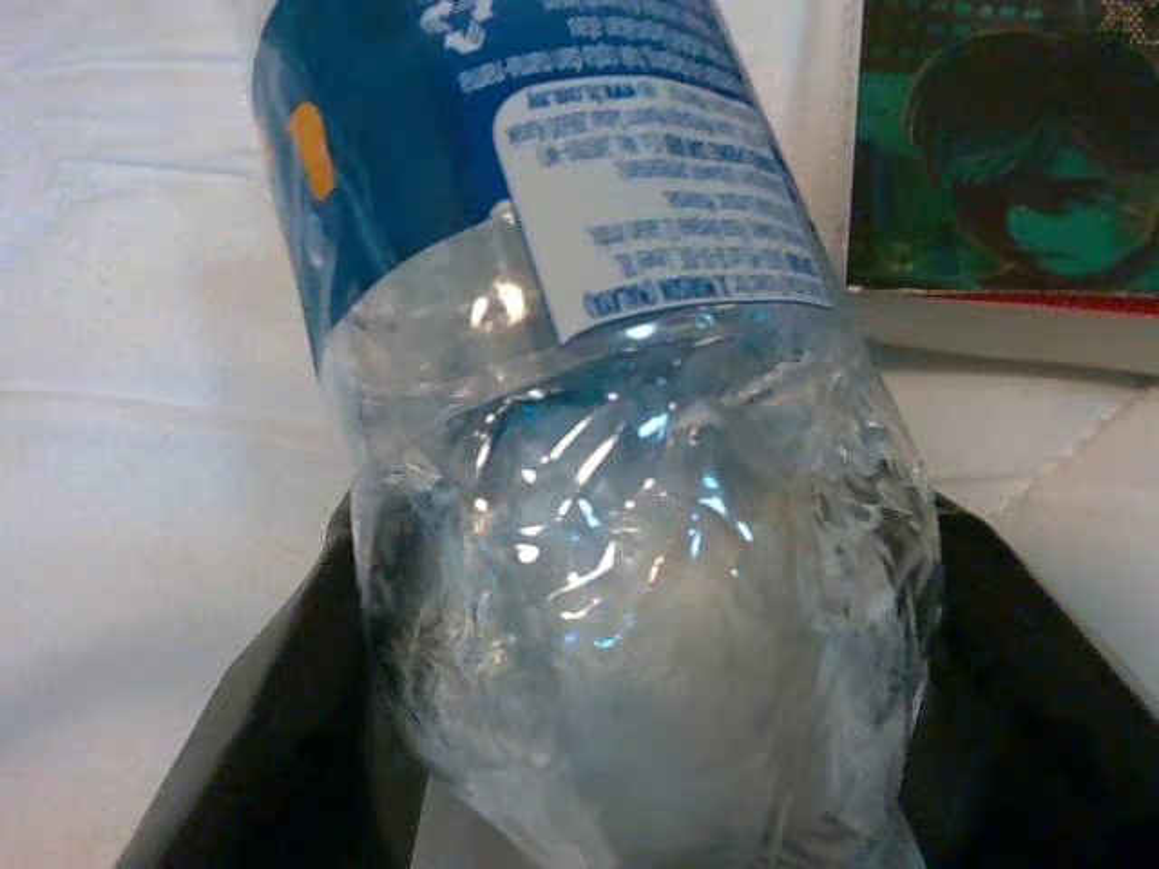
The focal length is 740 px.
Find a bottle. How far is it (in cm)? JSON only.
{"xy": [645, 511], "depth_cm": 6.3}
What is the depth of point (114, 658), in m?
0.097
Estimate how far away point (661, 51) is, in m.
0.073
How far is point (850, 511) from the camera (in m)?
0.068
